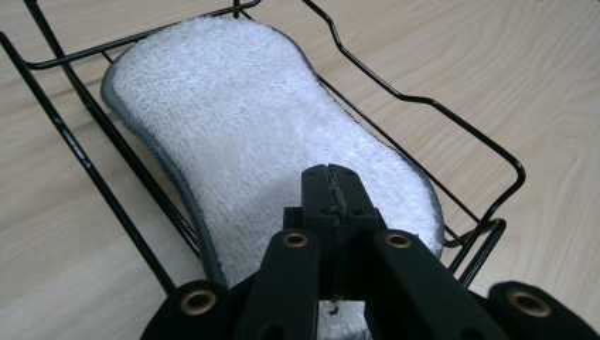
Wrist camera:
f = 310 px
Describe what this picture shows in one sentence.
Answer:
A black gripper is positioned over a white fuzzy pad with dark edging, which sits in a black wire rack on a light wood-grain surface.
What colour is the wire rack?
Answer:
Black
Looking at this photo, is pixel (201, 92) or pixel (529, 248) farther from where the picture was taken?
Answer:
Pixel (529, 248)
Could you estimate how far the sponge at pixel (241, 121) is from the camera?
Answer:
128 mm
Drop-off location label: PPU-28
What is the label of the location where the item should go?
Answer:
PPU-28
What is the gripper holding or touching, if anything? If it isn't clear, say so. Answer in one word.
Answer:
Unclear
